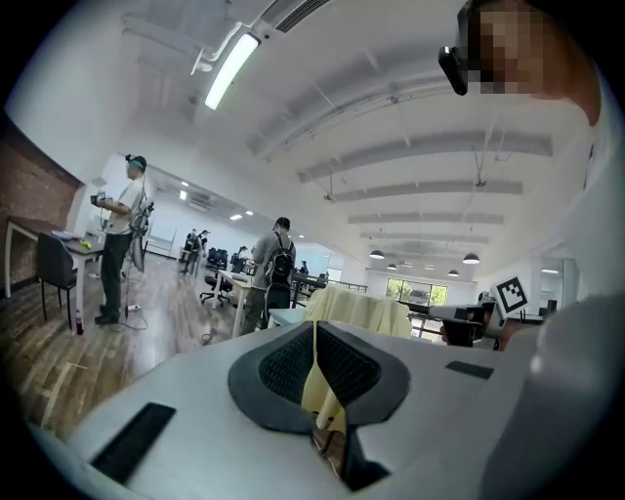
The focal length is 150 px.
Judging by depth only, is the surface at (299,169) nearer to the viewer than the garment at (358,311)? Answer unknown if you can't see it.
No.

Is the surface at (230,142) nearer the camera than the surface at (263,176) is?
Yes.

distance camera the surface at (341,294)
About 0.55 m.

